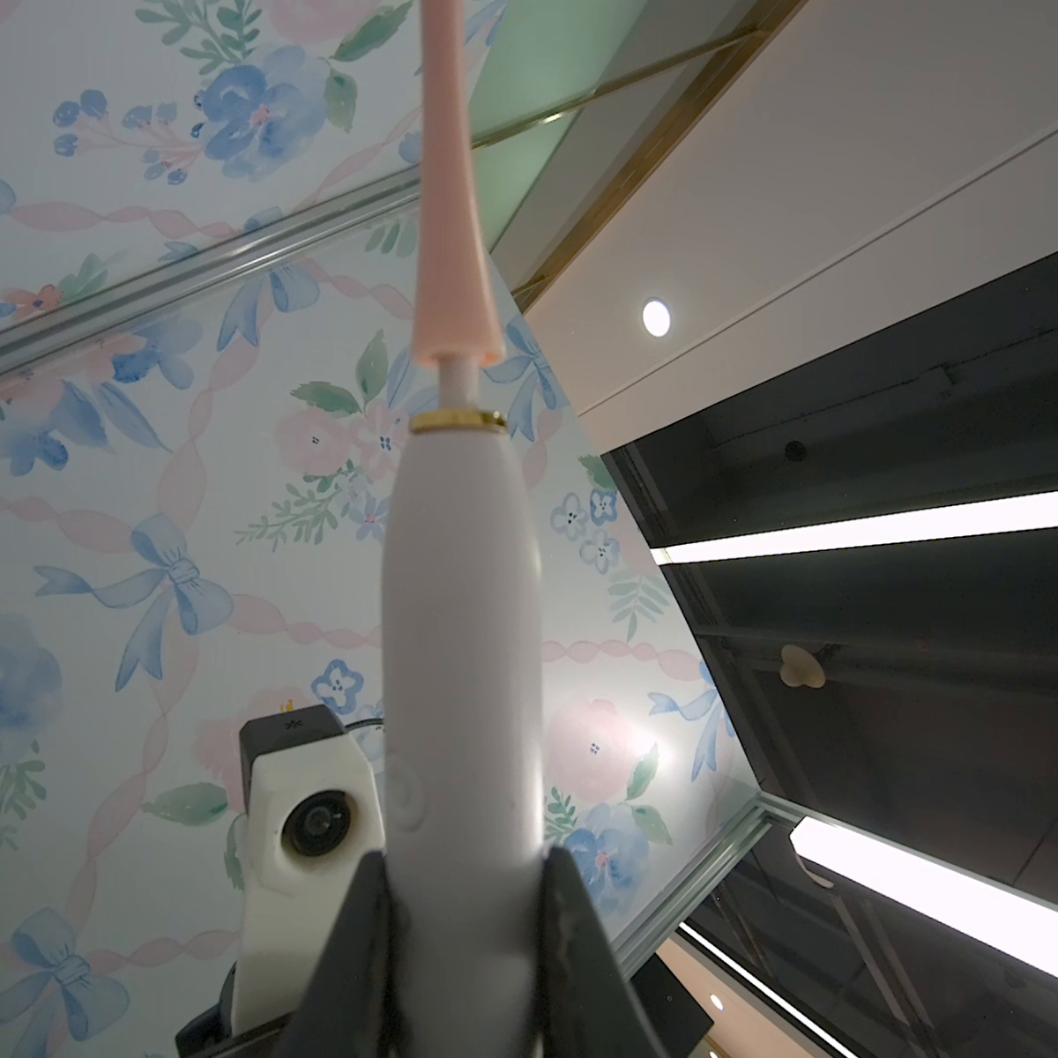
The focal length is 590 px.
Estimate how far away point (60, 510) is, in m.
0.66
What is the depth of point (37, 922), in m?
0.62
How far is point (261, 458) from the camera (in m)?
0.72
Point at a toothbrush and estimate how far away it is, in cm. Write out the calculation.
Location: (458, 592)
Endpoints: (387, 529), (532, 528)
Apparent span = √((532 − 387)² + (529 − 528)²) = 145 px
Actual span ≈ 1.9 cm
Distance = focal length × actual span ÷ apparent span = 590 × 1.9 ÷ 145 = 7.7 cm
